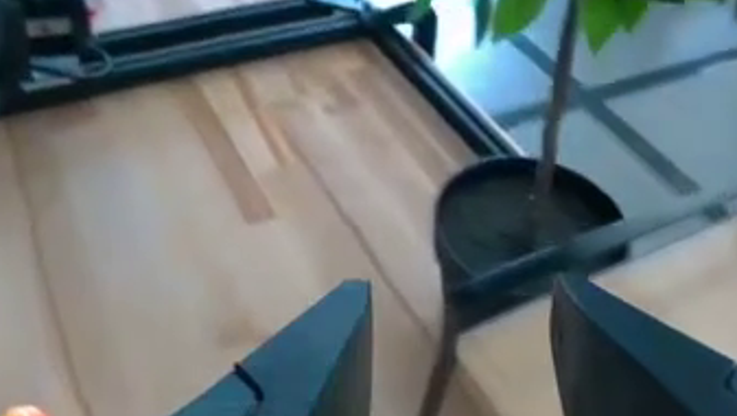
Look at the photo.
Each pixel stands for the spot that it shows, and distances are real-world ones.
**Measure the straight-line distance from point (694, 274) to point (248, 53).**
0.482 m

**Of point (248, 53) and point (283, 266), which is a longer way from the camera?**
point (248, 53)

**Along the viewing direction, how far away is point (694, 134)?**
2.074 m

**Camera-to-point (346, 163) range?**
0.601 m

**Based on this photo, what's the distance between point (694, 134) and point (283, 266)?**
1.887 m

